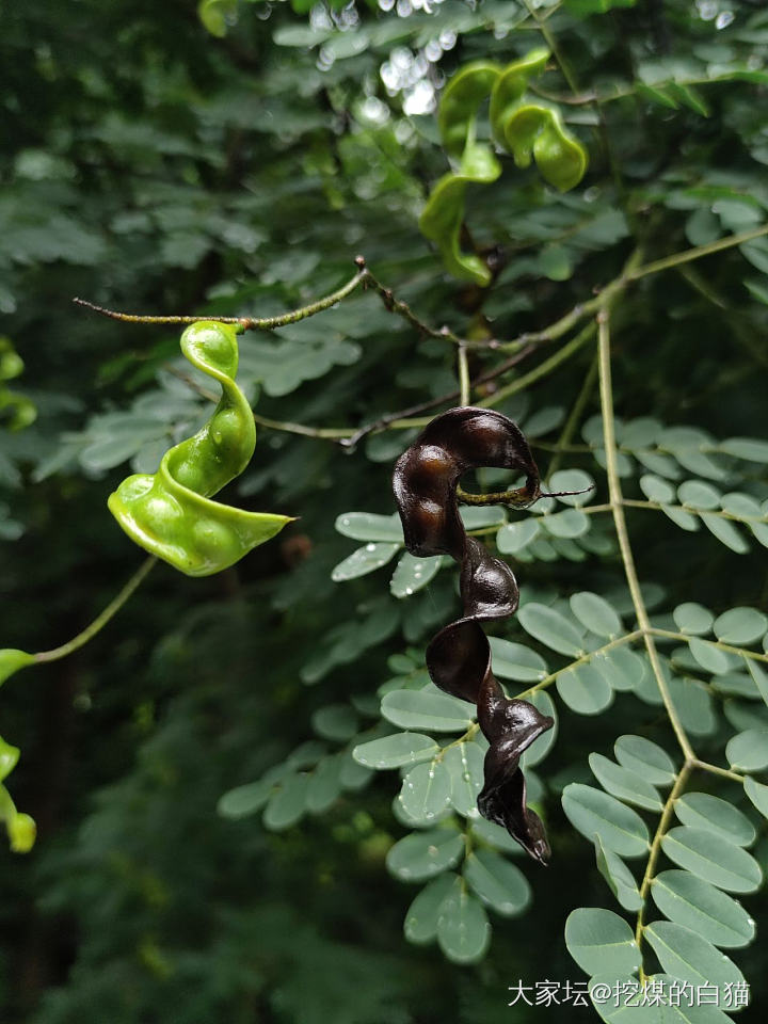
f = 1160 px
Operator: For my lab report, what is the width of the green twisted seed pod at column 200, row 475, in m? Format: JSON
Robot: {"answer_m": 0.035}
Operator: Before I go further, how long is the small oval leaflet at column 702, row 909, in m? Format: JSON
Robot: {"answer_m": 0.024}
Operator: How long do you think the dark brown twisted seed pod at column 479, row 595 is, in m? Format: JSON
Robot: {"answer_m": 0.091}
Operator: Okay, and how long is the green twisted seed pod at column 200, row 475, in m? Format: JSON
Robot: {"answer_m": 0.050}
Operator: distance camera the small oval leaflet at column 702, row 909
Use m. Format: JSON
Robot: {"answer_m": 0.248}
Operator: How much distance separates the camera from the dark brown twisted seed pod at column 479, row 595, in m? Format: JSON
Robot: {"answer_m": 0.235}
